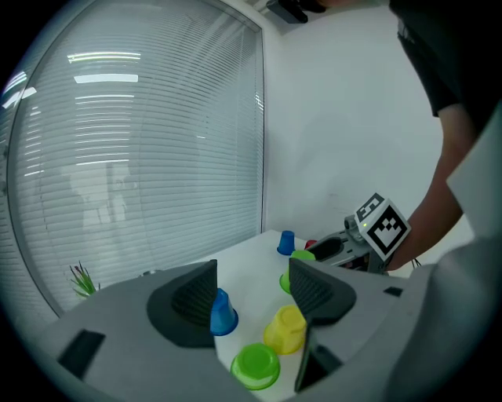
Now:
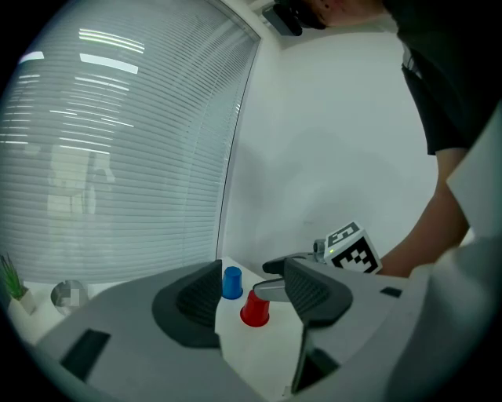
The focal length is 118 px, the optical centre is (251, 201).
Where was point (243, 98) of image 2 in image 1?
[264, 88]
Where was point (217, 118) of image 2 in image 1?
[248, 111]
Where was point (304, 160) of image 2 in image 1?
[326, 141]
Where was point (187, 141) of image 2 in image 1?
[230, 135]
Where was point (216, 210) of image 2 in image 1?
[257, 191]
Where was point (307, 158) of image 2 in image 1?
[329, 139]
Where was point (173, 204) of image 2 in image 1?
[227, 189]
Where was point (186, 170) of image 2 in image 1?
[232, 160]
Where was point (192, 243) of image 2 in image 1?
[242, 221]
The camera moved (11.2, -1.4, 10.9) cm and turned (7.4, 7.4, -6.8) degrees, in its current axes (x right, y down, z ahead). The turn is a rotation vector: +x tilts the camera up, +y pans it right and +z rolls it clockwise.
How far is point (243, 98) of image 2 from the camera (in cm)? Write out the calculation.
Match in image 1: (264, 88)
Lens distortion: too large to triangulate
Estimated depth ~ 51.1 cm
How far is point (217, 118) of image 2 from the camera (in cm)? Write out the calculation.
Match in image 1: (248, 111)
Lens distortion: too large to triangulate
Estimated depth ~ 45.2 cm
